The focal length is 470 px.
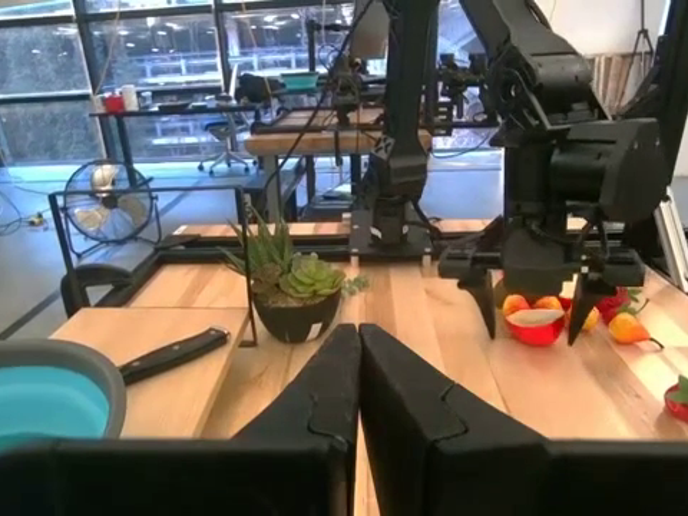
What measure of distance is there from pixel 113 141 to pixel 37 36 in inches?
43.64

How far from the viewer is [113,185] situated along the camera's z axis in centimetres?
303.8

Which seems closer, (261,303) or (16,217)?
(261,303)

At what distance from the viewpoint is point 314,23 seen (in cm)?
333.7

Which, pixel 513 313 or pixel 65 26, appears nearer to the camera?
pixel 513 313

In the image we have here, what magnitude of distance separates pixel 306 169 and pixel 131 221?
121.3cm

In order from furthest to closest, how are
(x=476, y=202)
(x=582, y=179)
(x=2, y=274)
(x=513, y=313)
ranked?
(x=476, y=202)
(x=2, y=274)
(x=513, y=313)
(x=582, y=179)

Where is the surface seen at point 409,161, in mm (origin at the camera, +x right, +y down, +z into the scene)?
(88, -133, 644)

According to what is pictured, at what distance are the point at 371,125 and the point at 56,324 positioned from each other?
173.7 cm

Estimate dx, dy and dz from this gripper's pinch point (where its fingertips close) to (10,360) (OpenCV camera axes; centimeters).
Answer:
(-22.5, 4.8, 18.3)

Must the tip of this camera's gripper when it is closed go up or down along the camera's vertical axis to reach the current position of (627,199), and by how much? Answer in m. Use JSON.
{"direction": "up", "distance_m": 0.064}

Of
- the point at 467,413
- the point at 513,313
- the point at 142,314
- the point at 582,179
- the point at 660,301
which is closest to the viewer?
the point at 467,413

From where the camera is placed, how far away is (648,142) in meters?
0.356

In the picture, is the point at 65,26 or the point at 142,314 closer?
the point at 142,314

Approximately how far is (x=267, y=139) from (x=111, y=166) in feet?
5.689

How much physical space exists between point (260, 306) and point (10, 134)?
4891 mm

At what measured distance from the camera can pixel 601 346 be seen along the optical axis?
49.9 centimetres

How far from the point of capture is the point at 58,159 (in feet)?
13.895

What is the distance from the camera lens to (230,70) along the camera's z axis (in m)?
3.919

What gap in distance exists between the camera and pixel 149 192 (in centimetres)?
299.3

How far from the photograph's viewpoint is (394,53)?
0.586 meters

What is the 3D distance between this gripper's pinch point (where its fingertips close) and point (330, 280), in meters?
0.400

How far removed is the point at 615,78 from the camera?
377.2 centimetres

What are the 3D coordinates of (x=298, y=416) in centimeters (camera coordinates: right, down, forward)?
(-0.6, 2.1, 6.2)

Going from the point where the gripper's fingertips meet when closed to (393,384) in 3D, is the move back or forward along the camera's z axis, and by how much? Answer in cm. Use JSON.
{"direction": "back", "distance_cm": 3.5}

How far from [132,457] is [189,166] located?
4143 millimetres

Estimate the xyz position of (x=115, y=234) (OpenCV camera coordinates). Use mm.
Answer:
(-1505, -155, 2974)
